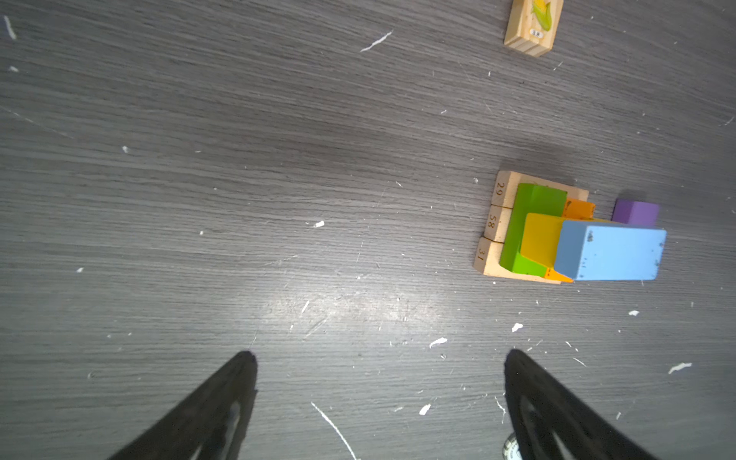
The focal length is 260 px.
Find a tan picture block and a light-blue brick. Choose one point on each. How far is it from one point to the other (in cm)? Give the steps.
Tan picture block: at (510, 179), depth ~ 18.8 cm
Light-blue brick: at (607, 251), depth ~ 13.9 cm
Gap across the image ~ 5.2 cm
Depth gap = 18.8 - 13.9 = 4.9 cm
Distance = sqrt(gap across the image**2 + depth gap**2) = sqrt(5.2**2 + 4.9**2) = 7.1 cm
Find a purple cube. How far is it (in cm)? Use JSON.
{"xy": [634, 213], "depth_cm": 21.8}
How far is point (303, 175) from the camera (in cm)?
16.9
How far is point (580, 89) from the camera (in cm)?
20.3
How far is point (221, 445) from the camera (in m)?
0.072
